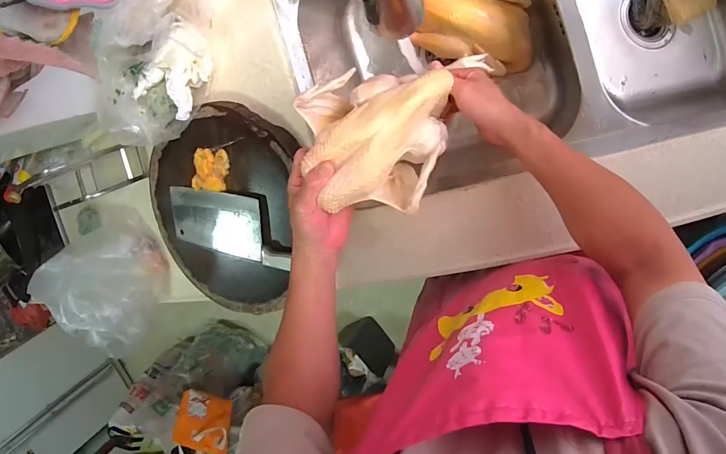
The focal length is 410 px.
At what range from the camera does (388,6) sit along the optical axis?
0.802ft

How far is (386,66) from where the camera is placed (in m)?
0.74

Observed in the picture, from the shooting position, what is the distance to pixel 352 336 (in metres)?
1.64

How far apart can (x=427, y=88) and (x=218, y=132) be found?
346 millimetres

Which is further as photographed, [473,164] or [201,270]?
[201,270]

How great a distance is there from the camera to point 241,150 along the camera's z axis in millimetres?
602

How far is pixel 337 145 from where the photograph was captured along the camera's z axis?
426 mm

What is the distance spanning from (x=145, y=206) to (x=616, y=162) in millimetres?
932

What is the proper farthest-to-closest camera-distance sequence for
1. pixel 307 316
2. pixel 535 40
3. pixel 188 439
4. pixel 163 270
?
1. pixel 188 439
2. pixel 163 270
3. pixel 535 40
4. pixel 307 316

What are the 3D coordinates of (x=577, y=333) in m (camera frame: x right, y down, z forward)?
(0.183, 0.097, 0.309)

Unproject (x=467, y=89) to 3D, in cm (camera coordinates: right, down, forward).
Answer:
(12.1, -15.9, 43.9)

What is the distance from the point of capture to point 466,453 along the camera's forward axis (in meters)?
0.24

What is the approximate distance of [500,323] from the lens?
0.34 m

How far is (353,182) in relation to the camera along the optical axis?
1.420 feet

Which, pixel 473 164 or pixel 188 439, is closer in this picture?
pixel 473 164

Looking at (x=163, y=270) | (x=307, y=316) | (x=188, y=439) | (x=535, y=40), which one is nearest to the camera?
(x=307, y=316)

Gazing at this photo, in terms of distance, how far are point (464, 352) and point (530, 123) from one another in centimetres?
26.7

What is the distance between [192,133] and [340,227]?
31.7cm

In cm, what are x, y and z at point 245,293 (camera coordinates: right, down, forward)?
(-21.3, 12.1, 70.7)

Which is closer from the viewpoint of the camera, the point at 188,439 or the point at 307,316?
the point at 307,316

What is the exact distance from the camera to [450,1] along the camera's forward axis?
546 millimetres

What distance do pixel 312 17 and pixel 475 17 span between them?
0.882 feet

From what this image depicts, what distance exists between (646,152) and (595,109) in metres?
0.09
